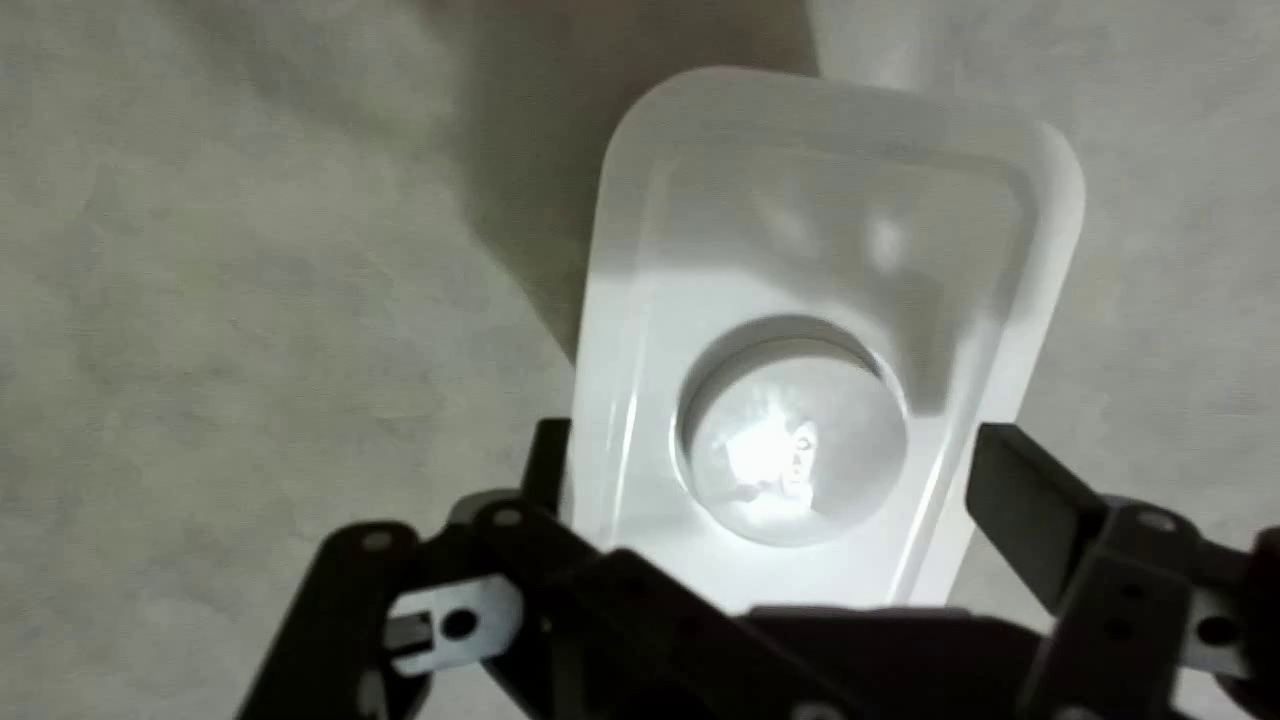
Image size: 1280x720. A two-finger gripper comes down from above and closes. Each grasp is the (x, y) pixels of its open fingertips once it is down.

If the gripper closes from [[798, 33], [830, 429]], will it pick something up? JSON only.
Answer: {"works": false, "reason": "finger_hits_object"}

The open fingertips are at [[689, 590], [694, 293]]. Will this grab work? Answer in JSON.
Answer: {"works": false, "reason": "slips"}

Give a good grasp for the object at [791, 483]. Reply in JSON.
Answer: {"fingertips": [[745, 581], [842, 284]]}

